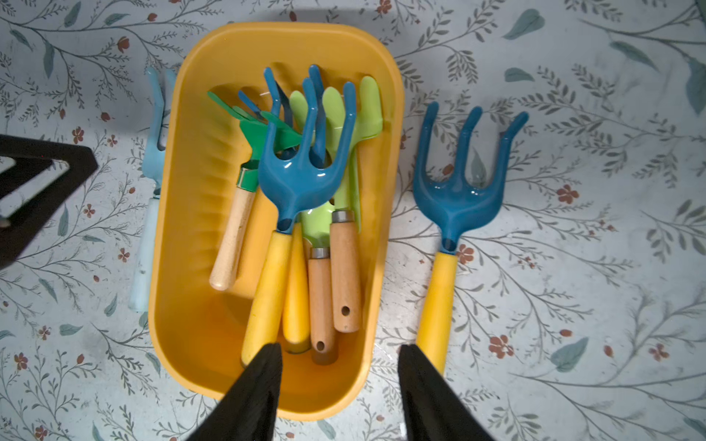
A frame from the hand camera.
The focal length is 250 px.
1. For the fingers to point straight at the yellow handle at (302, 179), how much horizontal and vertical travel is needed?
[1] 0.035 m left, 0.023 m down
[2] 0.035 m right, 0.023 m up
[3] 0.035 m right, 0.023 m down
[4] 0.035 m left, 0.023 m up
4
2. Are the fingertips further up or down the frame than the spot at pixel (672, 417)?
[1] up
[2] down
1
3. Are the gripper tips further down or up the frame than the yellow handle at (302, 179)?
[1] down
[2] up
1
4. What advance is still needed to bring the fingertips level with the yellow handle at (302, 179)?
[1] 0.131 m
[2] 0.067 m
1
